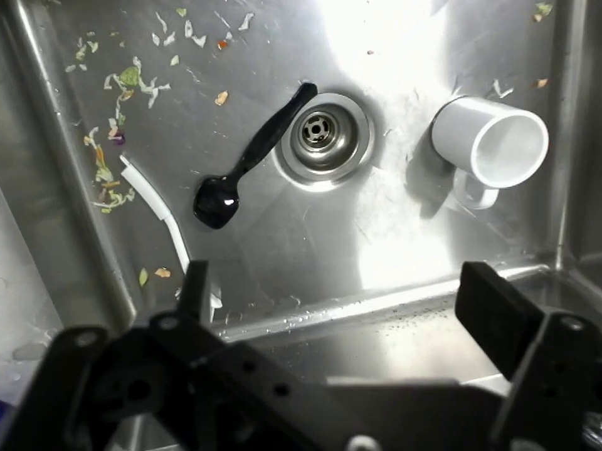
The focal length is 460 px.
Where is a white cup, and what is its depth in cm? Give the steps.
Location: (489, 135)
Opposite edges: (472, 97), (511, 186)
Span in the image = sqrt((511 - 472)**2 + (186 - 97)**2) = 97 px
Actual span ~ 11.6 cm
Depth = focal length * actual span / span in the image = 460 * 11.6 / 97 = 55.0 cm
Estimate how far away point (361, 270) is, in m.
0.661
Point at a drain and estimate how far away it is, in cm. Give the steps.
Location: (327, 141)
Opposite edges: (291, 178), (360, 108)
Span in the image = sqrt((360 - 291)**2 + (178 - 108)**2) = 98 px
Actual span ~ 12.1 cm
Depth = focal length * actual span / span in the image = 460 * 12.1 / 98 = 56.8 cm
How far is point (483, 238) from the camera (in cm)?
65.0
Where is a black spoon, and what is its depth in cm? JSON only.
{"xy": [216, 204], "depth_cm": 56.3}
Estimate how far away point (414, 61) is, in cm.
54.8
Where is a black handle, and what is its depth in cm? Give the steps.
Location: (266, 138)
Opposite edges: (232, 179), (312, 83)
Span in the image = sqrt((312 - 232)**2 + (179 - 83)**2) = 125 px
Actual span ~ 15.0 cm
Depth = focal length * actual span / span in the image = 460 * 15.0 / 125 = 55.2 cm
